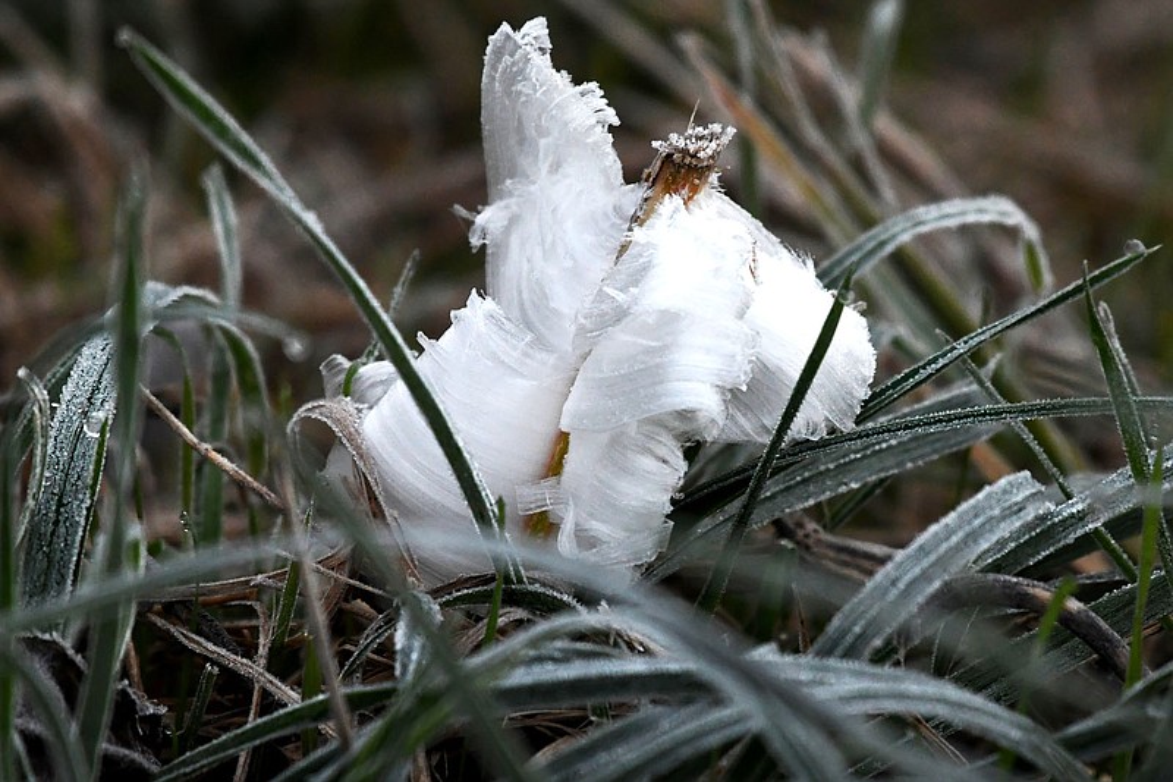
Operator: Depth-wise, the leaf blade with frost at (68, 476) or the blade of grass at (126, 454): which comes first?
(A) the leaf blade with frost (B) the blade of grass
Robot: (B) the blade of grass
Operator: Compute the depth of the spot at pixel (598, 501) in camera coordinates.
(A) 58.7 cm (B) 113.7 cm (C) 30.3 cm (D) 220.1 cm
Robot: (C) 30.3 cm
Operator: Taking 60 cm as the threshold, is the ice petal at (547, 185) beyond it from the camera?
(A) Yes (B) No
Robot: (B) No
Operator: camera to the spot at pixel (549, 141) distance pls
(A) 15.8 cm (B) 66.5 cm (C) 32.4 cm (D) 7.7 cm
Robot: (C) 32.4 cm
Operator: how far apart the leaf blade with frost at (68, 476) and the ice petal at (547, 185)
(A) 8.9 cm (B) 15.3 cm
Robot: (A) 8.9 cm
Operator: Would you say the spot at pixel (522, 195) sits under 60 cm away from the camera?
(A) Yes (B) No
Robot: (A) Yes
